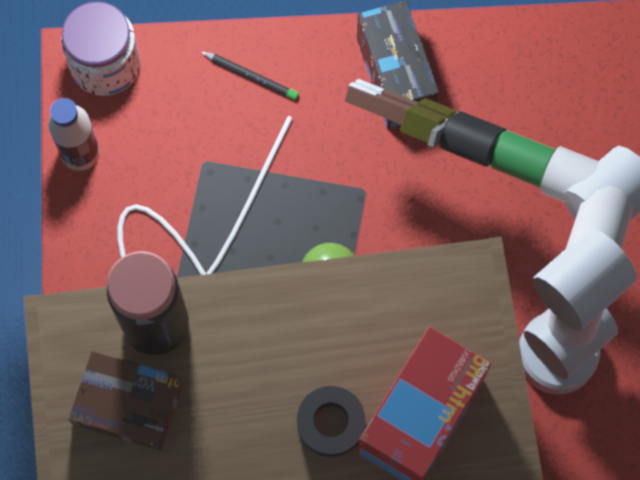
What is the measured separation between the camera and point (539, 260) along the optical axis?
189.2cm

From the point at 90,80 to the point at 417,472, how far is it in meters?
0.75

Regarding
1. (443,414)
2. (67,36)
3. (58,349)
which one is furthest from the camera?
(67,36)

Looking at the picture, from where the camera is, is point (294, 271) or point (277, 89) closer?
point (294, 271)

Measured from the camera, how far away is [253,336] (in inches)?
58.50

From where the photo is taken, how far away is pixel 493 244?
4.960ft

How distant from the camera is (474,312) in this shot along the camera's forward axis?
1493 mm

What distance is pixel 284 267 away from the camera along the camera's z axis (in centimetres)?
150.6

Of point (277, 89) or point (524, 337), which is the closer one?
point (524, 337)

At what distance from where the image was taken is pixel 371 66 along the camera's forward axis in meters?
1.92

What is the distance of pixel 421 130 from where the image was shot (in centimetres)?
174.4

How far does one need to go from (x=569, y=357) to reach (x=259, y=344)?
15.66 inches

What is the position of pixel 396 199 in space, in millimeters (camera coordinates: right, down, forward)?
(92, -48, 1915)

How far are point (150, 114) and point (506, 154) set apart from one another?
47.1 cm

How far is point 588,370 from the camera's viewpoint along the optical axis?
5.962 feet

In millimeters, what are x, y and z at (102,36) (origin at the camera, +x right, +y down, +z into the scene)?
(-255, -238, 1874)

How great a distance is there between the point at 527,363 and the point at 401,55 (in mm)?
391
